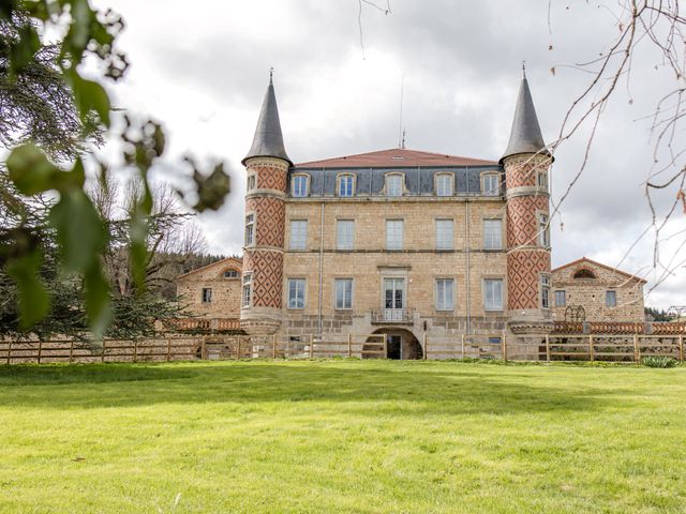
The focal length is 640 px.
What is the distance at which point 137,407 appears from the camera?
10.5m

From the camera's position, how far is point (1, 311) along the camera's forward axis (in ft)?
46.7

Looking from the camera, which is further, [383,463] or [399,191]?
[399,191]

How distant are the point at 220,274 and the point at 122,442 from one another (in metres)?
35.6

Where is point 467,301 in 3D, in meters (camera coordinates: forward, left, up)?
(29.86, -5.82, -2.07)

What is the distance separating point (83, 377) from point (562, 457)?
12.9 m

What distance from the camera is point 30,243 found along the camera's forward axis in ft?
2.72

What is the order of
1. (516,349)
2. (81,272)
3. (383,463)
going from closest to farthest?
(81,272) < (383,463) < (516,349)

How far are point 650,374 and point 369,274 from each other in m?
14.8

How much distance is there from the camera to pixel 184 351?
28.4m

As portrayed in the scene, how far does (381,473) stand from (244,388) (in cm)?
755

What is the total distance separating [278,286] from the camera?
3012 centimetres

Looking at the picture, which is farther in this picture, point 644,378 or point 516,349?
point 516,349

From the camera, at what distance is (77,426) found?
340 inches

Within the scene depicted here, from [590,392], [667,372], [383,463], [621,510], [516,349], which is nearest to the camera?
[621,510]

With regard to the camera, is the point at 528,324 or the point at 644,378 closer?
the point at 644,378

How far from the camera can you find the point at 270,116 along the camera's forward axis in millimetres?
31297

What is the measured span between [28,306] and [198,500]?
17.0ft

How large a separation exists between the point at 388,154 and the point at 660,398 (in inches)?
980

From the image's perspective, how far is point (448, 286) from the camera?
3031 centimetres

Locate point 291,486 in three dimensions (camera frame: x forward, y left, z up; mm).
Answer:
(5914, 480, -2123)

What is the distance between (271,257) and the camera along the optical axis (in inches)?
1182

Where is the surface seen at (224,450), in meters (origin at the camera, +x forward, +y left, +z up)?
(7.29, 1.35, -2.20)
